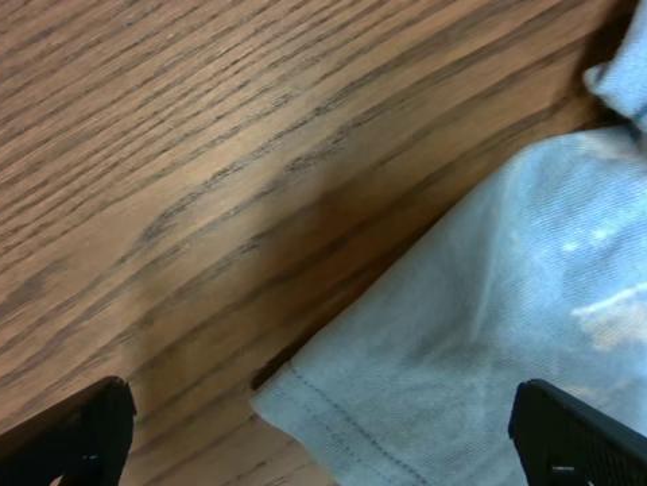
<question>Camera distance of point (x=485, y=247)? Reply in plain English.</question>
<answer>Maybe 11.7 centimeters.</answer>
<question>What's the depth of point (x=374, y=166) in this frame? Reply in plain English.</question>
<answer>The depth is 11.7 centimeters.</answer>
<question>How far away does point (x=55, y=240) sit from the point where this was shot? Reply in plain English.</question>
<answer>Maybe 12.0 centimeters.</answer>
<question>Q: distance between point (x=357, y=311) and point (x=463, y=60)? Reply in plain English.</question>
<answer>Around 7.2 centimeters.</answer>
